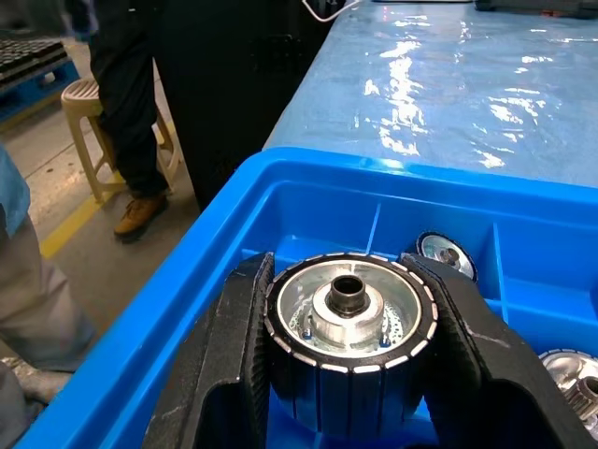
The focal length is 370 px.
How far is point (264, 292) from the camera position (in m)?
0.081

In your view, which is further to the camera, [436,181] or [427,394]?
[436,181]

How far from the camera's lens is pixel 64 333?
2.565ft

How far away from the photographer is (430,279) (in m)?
0.081

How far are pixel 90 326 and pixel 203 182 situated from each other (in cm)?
44.6

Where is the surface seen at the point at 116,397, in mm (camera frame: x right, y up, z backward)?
(-53, -50, -107)

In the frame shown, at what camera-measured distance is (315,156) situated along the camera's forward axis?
0.627 feet

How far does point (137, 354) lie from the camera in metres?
0.114

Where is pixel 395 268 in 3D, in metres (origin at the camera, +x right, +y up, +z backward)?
(0.022, -0.009, -0.083)

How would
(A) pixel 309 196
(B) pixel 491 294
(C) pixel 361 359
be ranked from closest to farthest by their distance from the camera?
1. (C) pixel 361 359
2. (B) pixel 491 294
3. (A) pixel 309 196

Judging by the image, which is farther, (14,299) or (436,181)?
(14,299)

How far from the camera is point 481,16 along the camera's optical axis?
2.104 ft

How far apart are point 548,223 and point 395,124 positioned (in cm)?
20.3

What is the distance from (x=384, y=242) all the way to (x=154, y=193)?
1.294 m

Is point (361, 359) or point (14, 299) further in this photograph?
point (14, 299)

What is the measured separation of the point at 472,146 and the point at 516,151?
0.111ft

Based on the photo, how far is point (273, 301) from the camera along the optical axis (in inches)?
3.06

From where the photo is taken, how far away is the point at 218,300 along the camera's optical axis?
0.075 meters

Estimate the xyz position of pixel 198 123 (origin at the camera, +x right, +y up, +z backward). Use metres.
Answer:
(-0.234, 0.247, -0.867)

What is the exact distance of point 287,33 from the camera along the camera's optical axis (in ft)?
2.268

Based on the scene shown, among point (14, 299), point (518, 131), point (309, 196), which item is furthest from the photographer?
point (14, 299)

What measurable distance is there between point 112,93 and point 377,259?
1.184 meters
